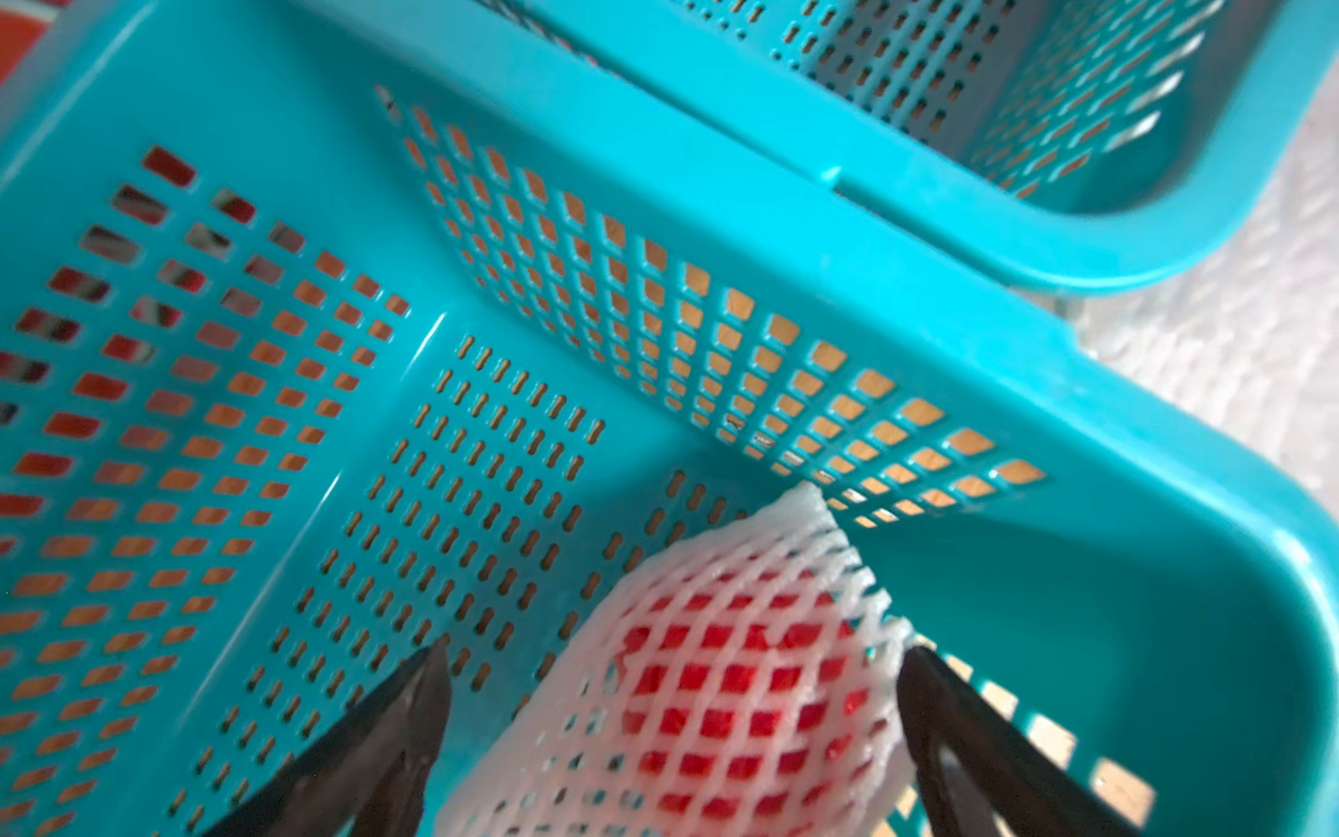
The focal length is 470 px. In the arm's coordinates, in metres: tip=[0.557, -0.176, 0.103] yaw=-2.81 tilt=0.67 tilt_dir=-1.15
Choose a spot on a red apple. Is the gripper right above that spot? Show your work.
Red apple: pixel (723, 681)
Going straight down, the gripper lands at: (684, 638)
Gap right in the picture ≈ 0.009 m
Gap up in the picture ≈ -0.007 m
Picture right, in the arm's axes = (cos(yaw), sin(yaw)) = (cos(-2.81), sin(-2.81)) = (-0.946, -0.326)
Picture up, in the arm's axes = (-sin(yaw), cos(yaw)) = (0.326, -0.946)
Move = gap right · picture right + gap up · picture up = 0.009 · (-0.946, -0.326) + (-0.007) · (0.326, -0.946) = (-0.011, 0.004) m
Target = tip + move = (0.557, -0.176) + (-0.011, 0.004) = (0.546, -0.172) m
Length of the move = √((-0.011)² + 0.004²) = 0.012 m
Lined up (within 0.02 m)? 0.012 < 0.02, so yes
